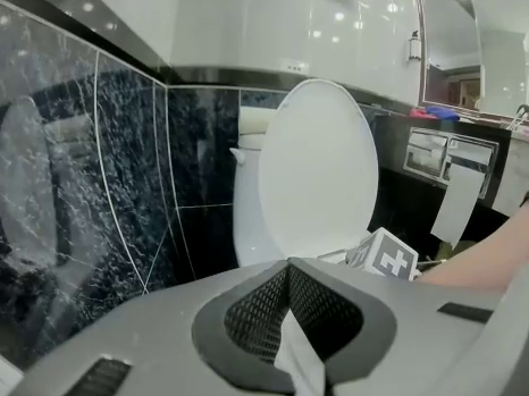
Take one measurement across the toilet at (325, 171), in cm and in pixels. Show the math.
Actual span: about 40.1 cm
Edges: (237, 174), (377, 170)
Apparent span = sqrt((377 - 237)^2 + (174 - 170)^2) = 140 px
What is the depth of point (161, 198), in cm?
40.8
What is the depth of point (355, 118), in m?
0.437
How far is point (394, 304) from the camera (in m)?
0.052
